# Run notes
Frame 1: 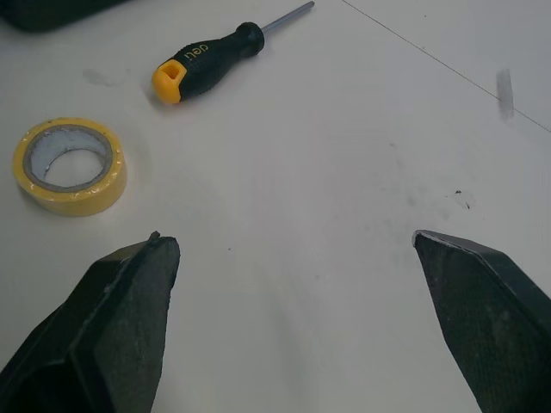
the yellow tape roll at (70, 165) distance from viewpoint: 19.4 cm
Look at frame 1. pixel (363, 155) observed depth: 23.9 cm
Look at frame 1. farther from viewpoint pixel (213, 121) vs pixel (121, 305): Pixel (213, 121)
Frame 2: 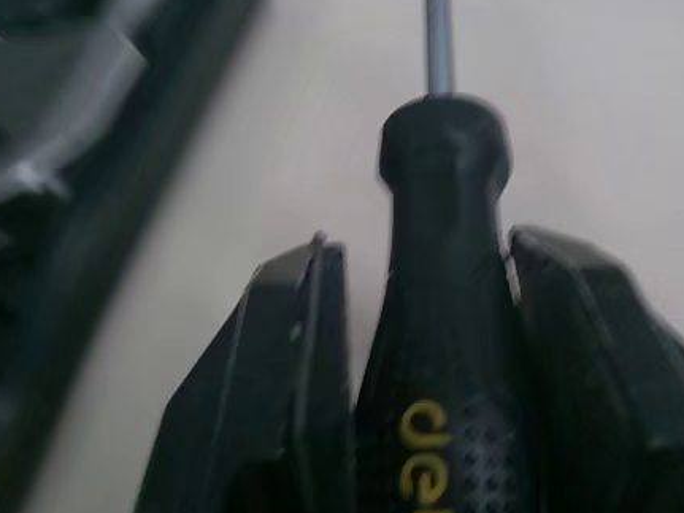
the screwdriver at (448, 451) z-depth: 6.4 cm
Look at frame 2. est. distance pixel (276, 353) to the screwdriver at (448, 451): 2.0 cm
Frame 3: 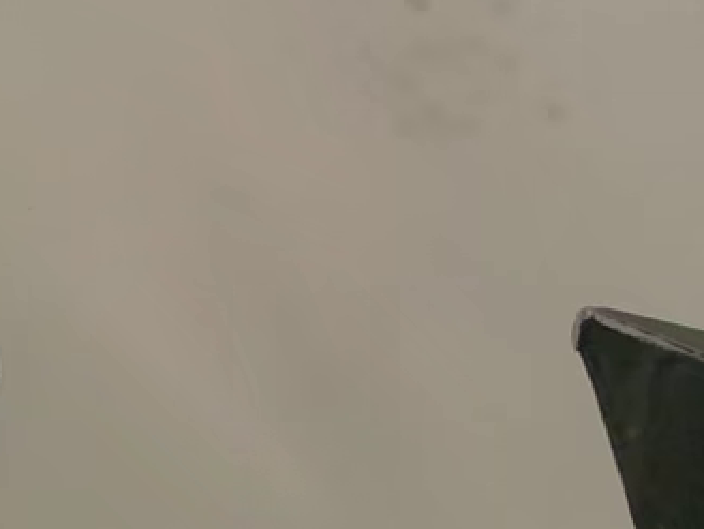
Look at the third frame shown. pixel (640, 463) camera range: 9.4 cm
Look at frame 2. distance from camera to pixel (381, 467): 6.6 cm
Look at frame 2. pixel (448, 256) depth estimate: 8.1 cm
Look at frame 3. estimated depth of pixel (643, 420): 9.3 cm
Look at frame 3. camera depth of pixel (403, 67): 23.8 cm
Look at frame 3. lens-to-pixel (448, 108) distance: 23.5 cm
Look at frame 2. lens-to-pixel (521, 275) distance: 8.3 cm
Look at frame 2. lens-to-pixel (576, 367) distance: 6.3 cm
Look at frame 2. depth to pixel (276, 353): 6.3 cm
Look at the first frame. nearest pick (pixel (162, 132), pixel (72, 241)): Pixel (72, 241)
